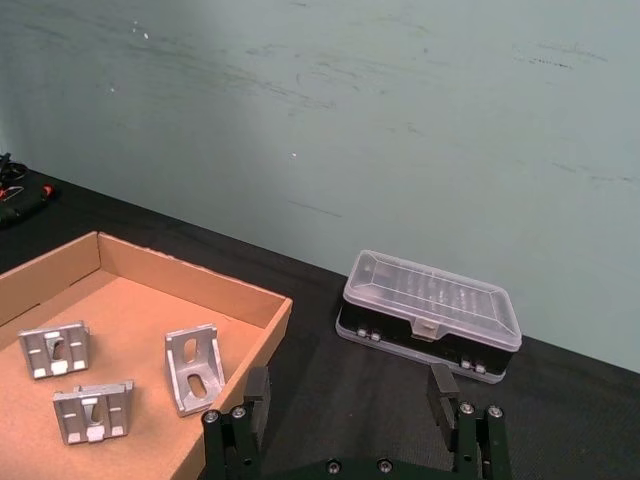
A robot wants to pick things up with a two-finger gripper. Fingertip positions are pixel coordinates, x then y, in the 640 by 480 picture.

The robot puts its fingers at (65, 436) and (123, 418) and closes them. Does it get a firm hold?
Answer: No

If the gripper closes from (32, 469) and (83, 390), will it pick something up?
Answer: Yes

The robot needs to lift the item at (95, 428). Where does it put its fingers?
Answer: [[40, 437], [141, 410]]

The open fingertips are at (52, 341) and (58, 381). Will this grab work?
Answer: Yes

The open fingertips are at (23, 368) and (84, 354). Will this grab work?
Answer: No

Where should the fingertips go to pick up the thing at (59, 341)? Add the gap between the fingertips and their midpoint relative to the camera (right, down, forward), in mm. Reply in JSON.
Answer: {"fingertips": [[20, 385], [90, 335]], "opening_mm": 54, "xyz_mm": [-181, 81, 271]}

